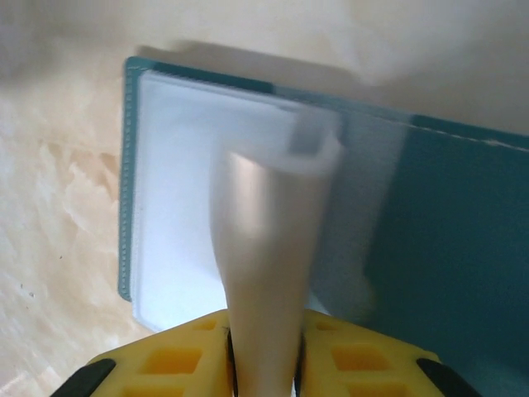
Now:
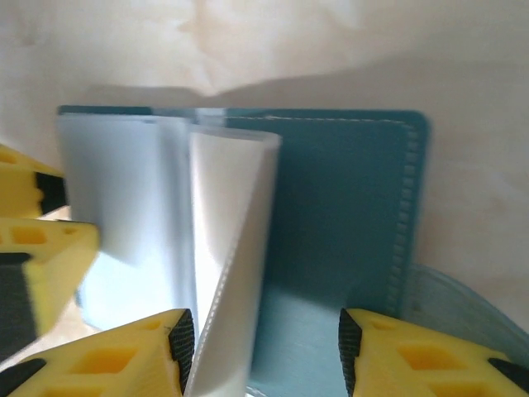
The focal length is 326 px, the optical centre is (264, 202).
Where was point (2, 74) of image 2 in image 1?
[45, 11]
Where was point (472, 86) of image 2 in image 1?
out of view
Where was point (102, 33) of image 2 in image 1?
out of view
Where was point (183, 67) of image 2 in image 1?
[320, 35]
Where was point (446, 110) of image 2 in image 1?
out of view
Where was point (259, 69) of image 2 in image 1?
[438, 54]
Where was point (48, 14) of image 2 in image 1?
out of view
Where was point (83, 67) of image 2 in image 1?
[166, 16]
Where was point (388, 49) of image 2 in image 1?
out of view
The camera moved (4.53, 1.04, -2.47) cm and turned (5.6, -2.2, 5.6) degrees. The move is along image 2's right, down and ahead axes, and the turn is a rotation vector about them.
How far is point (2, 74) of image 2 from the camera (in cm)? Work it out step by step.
In image 1: (45, 11)
Lens distortion: small
With the camera's turn undone = (45, 11) rotated by (-5.6, 2.2, -5.6) degrees = (58, 75)
Shift in x = 58 - 2 = 56 px
Pixels from centre = 58 - 264 = -206 px
Depth = (focal length * move right - pixels from centre * move ahead) / shift = (326 * 4.53 - (-206) * (-2.47)) / 56 = (1476.78 - 508.82) / 56 = 967.96 / 56 = 17.3 cm
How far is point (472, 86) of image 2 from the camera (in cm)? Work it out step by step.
In image 1: out of view, so can't triangulate
Depth by eye ~ 8.3 cm
